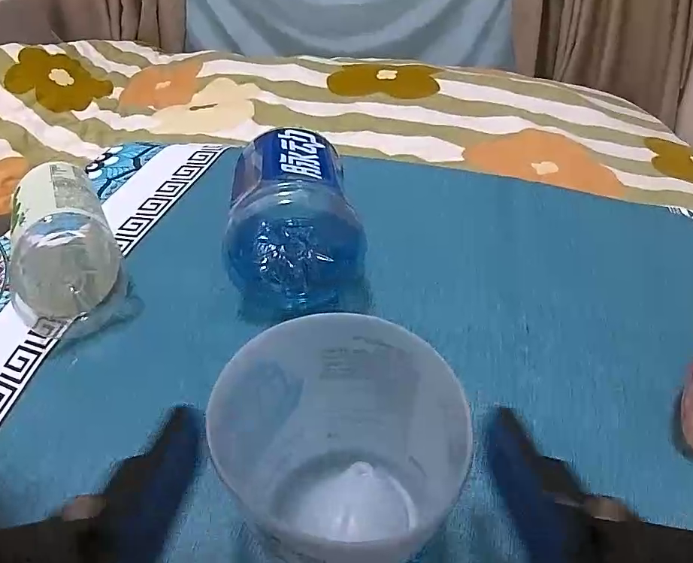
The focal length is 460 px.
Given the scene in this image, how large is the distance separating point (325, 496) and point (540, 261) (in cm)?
18.1

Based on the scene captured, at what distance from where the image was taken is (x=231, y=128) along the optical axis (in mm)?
856

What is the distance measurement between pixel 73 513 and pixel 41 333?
19.2 centimetres

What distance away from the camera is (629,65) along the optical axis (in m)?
1.166

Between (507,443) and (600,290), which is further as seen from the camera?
(600,290)

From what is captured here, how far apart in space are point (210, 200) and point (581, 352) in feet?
0.830

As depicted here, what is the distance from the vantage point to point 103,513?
0.069 meters

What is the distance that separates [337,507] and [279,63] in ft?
3.770

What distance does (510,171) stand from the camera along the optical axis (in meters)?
0.725

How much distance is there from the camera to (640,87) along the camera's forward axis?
118.7 centimetres

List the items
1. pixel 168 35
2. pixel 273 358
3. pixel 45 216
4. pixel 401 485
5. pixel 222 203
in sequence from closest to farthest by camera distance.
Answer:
pixel 273 358 → pixel 401 485 → pixel 45 216 → pixel 222 203 → pixel 168 35

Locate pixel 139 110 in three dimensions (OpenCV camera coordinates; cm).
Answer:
(-50.1, -41.9, 99.0)

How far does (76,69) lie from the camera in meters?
1.042

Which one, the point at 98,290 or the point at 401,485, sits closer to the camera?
the point at 401,485

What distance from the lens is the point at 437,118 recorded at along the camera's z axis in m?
0.869

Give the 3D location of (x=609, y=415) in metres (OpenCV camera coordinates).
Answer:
(0.117, 0.058, 0.174)

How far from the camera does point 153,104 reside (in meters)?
1.013

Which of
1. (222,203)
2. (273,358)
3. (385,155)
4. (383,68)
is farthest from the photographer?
(383,68)

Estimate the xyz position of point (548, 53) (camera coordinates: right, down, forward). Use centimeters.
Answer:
(64.8, -73.4, 125.2)

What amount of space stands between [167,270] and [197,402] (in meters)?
0.098

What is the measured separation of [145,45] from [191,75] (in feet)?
1.424

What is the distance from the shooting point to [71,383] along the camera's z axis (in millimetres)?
192
